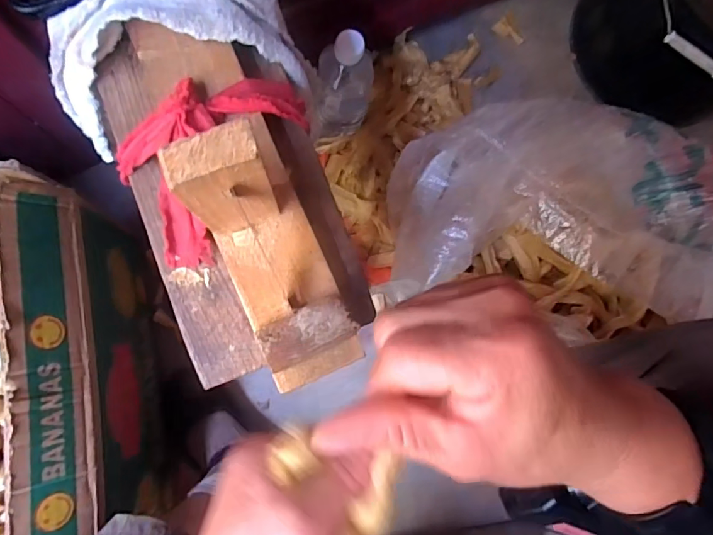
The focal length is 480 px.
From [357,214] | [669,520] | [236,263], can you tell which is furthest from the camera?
[357,214]

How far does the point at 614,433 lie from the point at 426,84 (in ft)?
1.97

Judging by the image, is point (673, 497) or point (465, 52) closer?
point (673, 497)

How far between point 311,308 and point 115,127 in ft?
0.62

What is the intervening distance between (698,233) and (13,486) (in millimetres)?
671

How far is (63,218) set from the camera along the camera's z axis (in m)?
0.44

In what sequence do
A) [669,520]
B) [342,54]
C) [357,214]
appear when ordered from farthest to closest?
1. [357,214]
2. [342,54]
3. [669,520]

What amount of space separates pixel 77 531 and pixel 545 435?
0.42 meters

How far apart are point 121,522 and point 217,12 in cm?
41.6

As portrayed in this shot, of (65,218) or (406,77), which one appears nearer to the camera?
(65,218)

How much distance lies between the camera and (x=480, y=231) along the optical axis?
0.47 metres

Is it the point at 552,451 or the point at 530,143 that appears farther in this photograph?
the point at 530,143

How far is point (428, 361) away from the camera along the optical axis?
6.60 inches

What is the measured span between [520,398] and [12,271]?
0.41 meters

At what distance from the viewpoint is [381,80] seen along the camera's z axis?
2.257ft

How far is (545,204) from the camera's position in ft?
1.51

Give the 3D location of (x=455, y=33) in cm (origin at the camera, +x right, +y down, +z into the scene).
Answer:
(14.8, -35.0, 72.4)

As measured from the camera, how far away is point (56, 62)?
1.064 feet

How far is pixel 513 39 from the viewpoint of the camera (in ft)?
2.41

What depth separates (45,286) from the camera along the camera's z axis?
416 mm

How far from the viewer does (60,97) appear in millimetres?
344

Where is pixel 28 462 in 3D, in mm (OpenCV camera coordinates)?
(-268, 160, 381)

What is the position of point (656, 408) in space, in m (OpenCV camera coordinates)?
(0.125, 0.059, 0.203)
